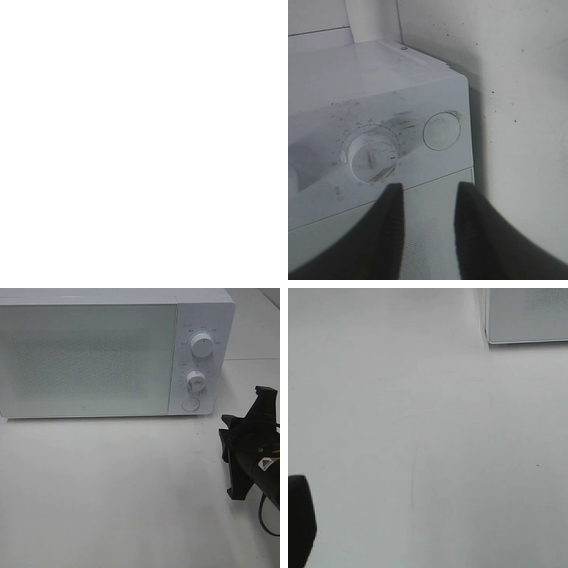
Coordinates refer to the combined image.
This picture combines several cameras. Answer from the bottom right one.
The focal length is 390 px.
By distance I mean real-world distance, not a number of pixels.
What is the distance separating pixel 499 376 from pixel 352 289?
30.9 cm

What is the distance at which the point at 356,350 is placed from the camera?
1.838 feet

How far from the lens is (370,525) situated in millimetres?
395

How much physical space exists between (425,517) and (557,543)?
129 mm

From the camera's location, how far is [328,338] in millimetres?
583

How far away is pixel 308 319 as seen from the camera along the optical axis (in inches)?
24.18

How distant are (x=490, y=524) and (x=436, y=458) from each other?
96 mm

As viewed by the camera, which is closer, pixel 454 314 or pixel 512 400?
pixel 512 400

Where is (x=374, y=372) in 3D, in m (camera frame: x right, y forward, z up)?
(-0.071, 0.529, 0.075)

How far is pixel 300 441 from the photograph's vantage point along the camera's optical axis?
1.537ft

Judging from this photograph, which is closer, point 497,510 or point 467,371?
point 497,510

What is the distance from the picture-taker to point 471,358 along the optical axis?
53.0cm

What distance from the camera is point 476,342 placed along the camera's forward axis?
0.55 metres

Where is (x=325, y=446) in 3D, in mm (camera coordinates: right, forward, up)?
(-116, 462, -20)

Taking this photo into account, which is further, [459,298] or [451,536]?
[459,298]

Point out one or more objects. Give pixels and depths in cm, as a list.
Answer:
- worktop (412, 403): 48.9 cm

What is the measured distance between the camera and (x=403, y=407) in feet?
1.59

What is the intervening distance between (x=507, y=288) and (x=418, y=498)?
261 millimetres
